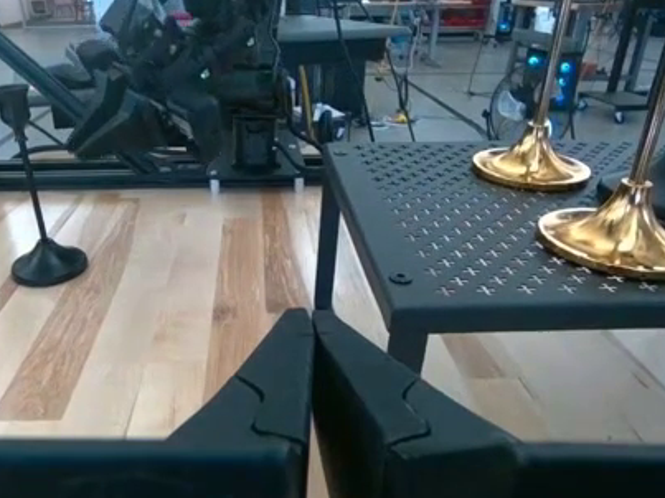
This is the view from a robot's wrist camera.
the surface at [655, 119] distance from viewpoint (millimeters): 228
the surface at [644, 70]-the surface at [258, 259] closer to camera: surface at [258, 259]
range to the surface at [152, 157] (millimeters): 666
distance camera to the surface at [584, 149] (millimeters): 380
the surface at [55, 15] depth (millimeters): 3338
